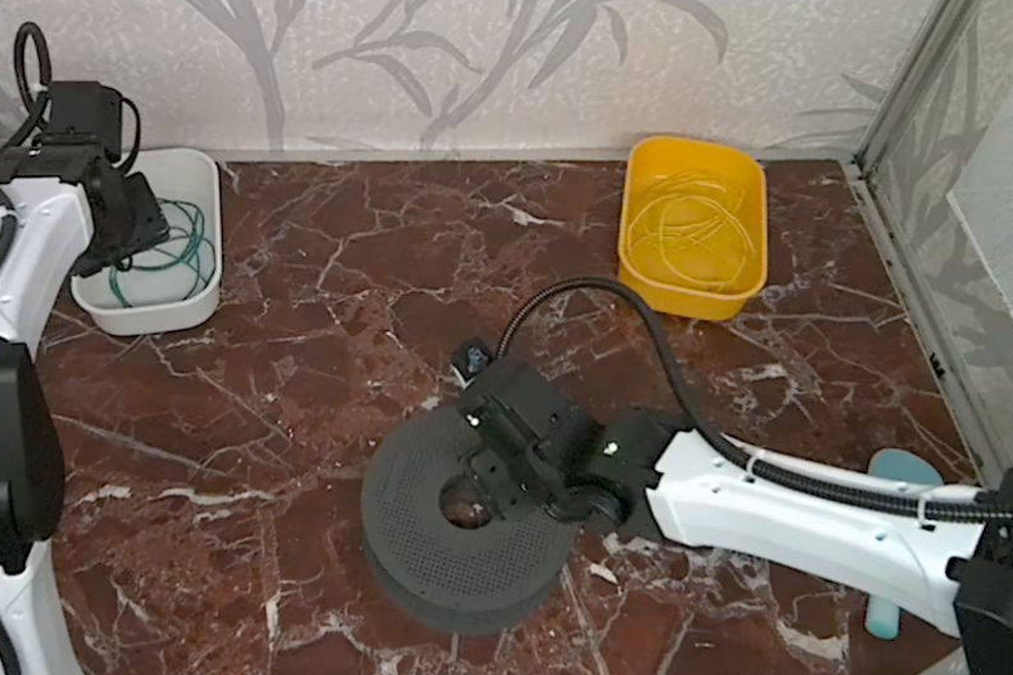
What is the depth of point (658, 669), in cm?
83.2
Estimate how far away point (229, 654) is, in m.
0.838
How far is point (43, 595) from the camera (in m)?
0.598
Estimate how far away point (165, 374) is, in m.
1.029
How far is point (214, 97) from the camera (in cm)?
121.2
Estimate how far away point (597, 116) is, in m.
1.240
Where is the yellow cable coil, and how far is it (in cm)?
(698, 227), 113.5 cm
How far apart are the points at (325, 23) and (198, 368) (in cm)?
43.9
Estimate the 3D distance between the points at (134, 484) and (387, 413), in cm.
27.1
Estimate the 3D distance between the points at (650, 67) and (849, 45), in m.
0.241
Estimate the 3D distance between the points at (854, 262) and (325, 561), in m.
0.732
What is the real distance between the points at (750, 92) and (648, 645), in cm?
71.4
